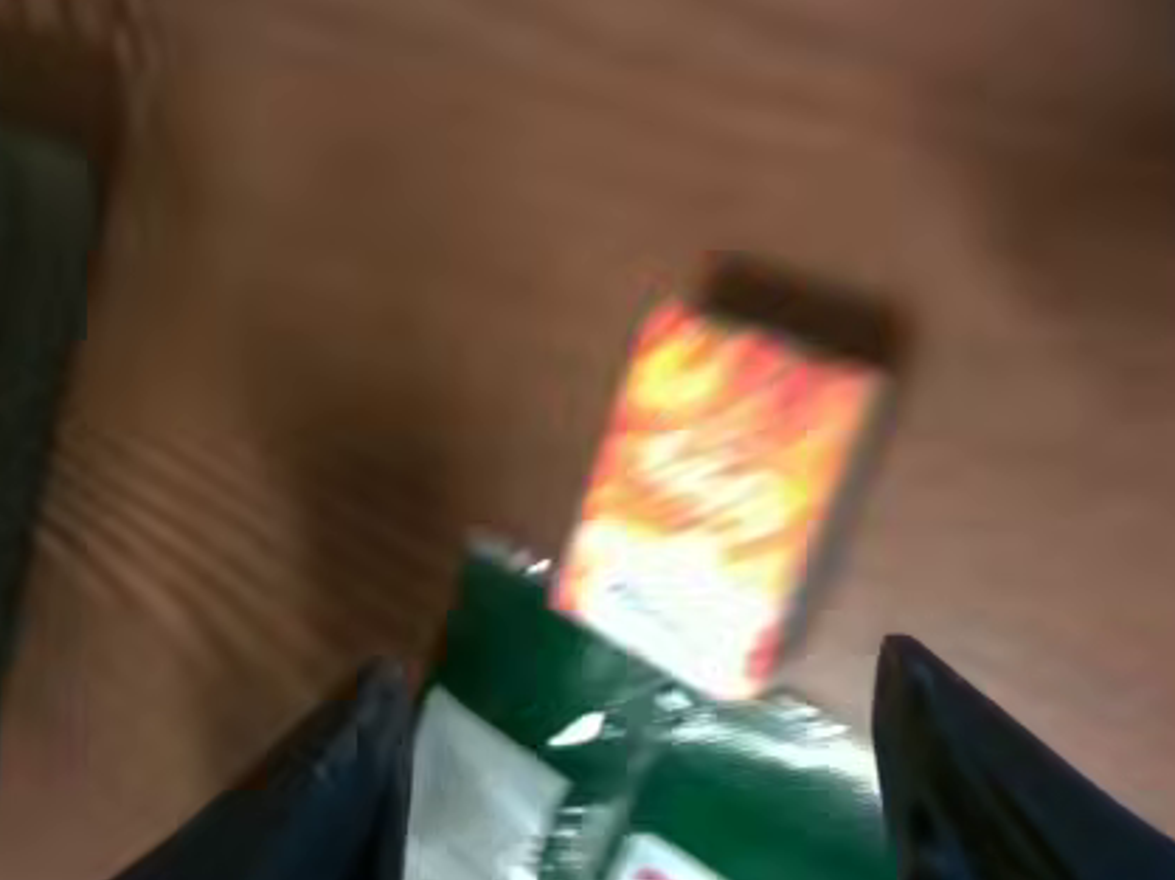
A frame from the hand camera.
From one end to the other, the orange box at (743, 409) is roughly 8.1 centimetres.
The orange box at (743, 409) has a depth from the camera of 19.8 centimetres.
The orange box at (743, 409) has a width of 5.4 centimetres.
